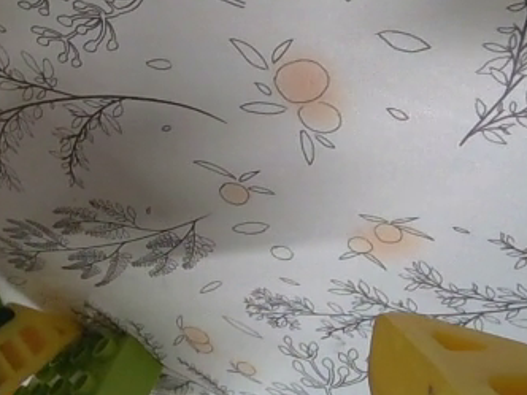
### To tow the long lime green brick at pixel column 100, row 379 toward the nearer side edge of the picture, do you pull it right?
Options: yes | no
no

### In photo terms, if a rope tied to the long lime green brick at pixel column 100, row 379 is pulled leftwards, does the long lime green brick at pixel column 100, row 379 move away from the centre or toward the centre?
Options: away from the centre | toward the centre
away from the centre

